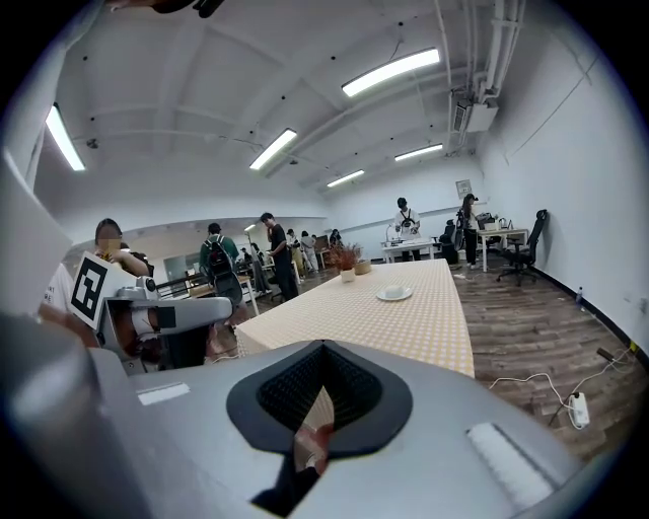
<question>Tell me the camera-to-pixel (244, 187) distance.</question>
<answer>3.62 m.</answer>
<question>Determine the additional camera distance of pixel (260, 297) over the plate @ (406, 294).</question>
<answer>3.26 m.</answer>
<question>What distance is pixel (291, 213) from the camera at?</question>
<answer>4.79 m.</answer>
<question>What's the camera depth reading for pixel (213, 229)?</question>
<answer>2.03 m.</answer>
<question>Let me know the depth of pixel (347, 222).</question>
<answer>5.94 m.</answer>
